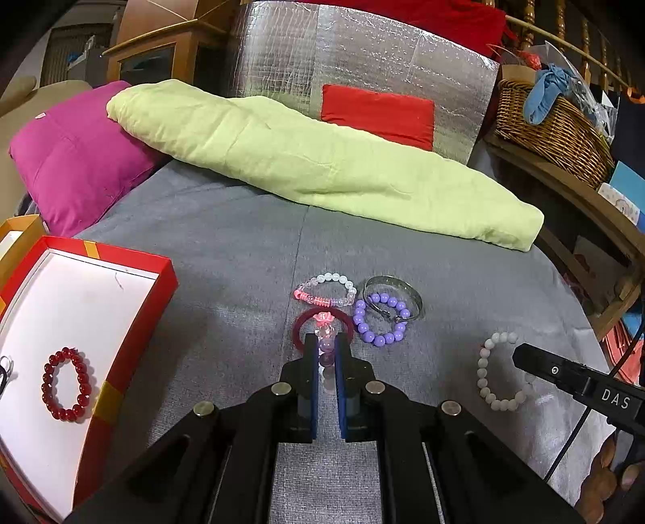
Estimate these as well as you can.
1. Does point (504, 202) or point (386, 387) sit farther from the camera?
point (504, 202)
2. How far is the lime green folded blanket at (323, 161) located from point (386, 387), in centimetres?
31.9
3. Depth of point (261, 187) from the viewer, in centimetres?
34.9
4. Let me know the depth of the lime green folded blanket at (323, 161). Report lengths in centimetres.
32.4
